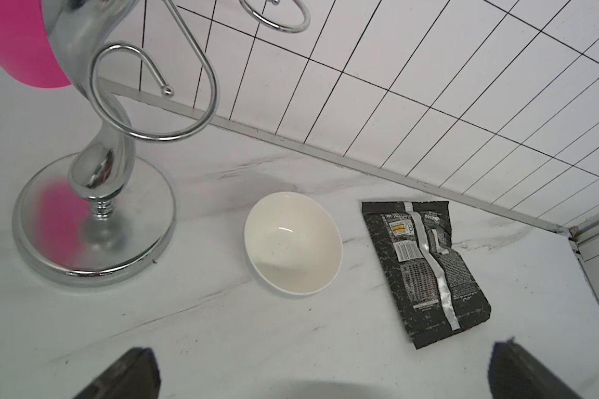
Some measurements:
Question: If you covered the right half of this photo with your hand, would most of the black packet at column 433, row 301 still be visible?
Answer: No.

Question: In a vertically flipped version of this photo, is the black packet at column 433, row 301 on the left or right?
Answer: Right.

